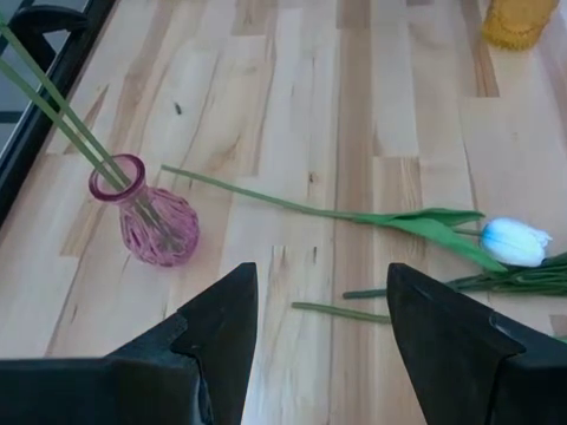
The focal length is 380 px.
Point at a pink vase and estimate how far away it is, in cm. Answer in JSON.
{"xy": [158, 228], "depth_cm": 28.6}
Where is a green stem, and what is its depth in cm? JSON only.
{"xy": [332, 311], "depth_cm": 30.5}
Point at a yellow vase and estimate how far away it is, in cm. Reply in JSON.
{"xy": [515, 23], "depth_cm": 40.4}
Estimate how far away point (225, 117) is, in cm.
41.4
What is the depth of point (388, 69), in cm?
42.7
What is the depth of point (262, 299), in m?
0.315
